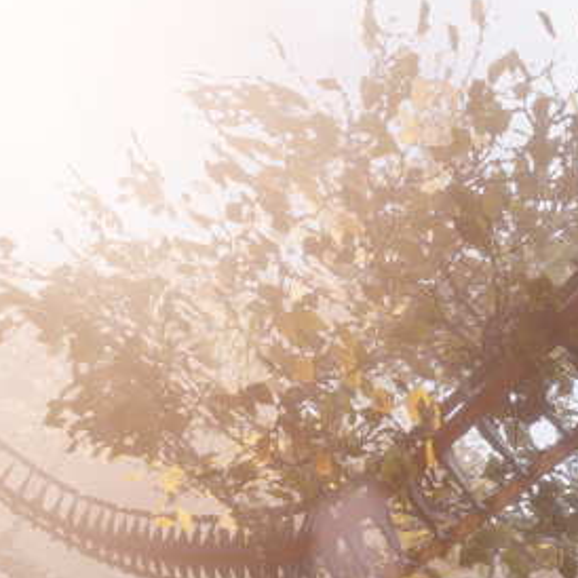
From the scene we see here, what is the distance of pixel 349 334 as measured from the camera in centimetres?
1120

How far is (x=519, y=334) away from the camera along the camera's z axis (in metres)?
9.97

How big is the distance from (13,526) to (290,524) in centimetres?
3510

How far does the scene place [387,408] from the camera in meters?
11.2

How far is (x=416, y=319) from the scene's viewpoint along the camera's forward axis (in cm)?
1131

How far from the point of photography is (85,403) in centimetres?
1278

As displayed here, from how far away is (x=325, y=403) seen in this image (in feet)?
36.0

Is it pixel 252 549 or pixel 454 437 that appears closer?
pixel 454 437

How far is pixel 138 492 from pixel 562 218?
52.0 m

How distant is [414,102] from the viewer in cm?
1768

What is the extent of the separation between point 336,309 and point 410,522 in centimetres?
4919

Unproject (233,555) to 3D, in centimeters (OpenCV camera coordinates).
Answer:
(-139, 667, 1574)

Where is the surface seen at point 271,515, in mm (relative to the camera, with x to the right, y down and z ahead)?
(-458, 5850, 16404)

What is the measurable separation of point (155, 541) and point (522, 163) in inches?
600

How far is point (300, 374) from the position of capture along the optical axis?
32.9ft

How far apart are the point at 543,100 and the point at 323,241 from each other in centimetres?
655

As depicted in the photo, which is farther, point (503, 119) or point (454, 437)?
point (503, 119)

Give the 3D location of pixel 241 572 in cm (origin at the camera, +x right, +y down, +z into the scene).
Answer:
(-124, 741, 1639)

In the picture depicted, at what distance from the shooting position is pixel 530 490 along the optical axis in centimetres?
1115

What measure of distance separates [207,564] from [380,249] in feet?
34.6
